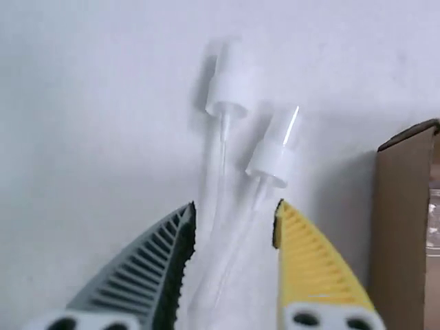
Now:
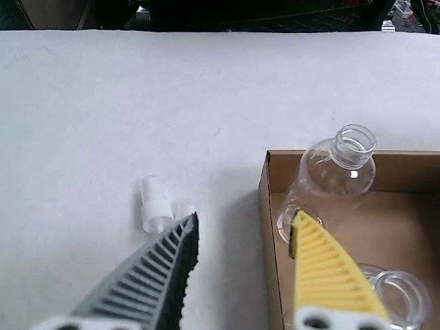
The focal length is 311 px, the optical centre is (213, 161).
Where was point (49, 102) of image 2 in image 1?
out of view
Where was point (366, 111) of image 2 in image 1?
out of view
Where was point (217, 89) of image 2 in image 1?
out of view
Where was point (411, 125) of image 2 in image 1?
out of view
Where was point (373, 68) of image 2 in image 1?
out of view
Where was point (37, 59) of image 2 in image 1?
out of view
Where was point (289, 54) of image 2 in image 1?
out of view
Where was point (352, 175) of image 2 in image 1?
out of view
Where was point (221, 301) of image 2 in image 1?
hidden
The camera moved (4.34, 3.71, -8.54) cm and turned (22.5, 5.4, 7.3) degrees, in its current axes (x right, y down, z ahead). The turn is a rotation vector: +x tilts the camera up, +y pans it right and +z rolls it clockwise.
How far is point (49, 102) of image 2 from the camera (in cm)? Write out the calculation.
Same point in image 1: out of view, so can't triangulate
Depth: about 31.1 cm
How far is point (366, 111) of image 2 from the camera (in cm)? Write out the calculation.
Same point in image 1: out of view, so can't triangulate
Depth: about 32.5 cm
